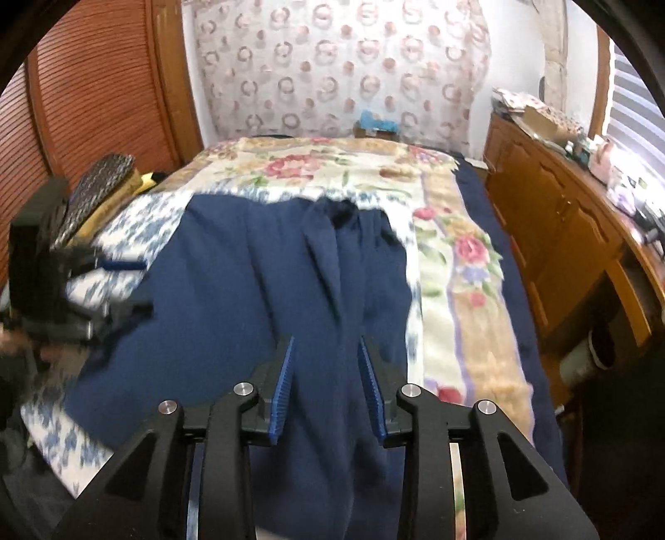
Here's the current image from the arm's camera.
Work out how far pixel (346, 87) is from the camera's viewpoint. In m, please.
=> Roughly 1.549 m from the viewpoint.
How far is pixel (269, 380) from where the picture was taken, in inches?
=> That's 3.1 in.
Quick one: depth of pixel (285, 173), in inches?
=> Around 40.3 in.
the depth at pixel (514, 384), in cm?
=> 37.1 cm from the camera.
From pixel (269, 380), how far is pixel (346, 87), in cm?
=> Just about 207.4 cm.
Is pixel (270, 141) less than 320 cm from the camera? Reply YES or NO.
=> YES
